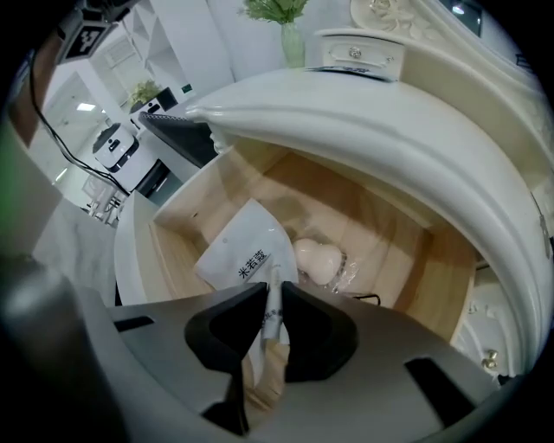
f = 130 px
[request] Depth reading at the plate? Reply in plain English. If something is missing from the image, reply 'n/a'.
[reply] n/a
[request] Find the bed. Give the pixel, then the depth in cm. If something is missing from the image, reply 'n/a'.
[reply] n/a
